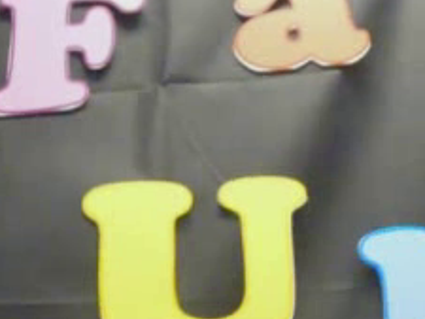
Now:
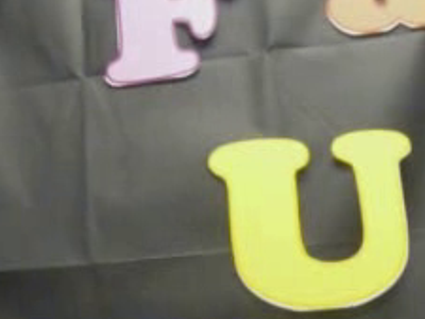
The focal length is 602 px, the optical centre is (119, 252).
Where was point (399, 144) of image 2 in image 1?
[294, 193]
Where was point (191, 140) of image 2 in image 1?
[70, 178]
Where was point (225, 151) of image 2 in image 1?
[101, 193]
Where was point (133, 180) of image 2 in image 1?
[3, 217]
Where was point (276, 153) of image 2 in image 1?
[157, 197]
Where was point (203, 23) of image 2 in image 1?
[98, 53]
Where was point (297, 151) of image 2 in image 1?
[180, 196]
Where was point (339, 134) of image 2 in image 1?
[228, 180]
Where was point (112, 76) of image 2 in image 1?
out of view
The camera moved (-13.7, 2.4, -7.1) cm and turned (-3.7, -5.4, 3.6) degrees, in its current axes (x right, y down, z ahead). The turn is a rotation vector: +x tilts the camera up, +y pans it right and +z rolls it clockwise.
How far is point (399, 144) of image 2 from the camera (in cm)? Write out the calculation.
In image 1: (294, 193)
Lens distortion: too large to triangulate
Estimated depth: about 95.4 cm
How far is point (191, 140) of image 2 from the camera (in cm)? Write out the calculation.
In image 1: (70, 178)
Lens distortion: too large to triangulate
Estimated depth: about 108.3 cm
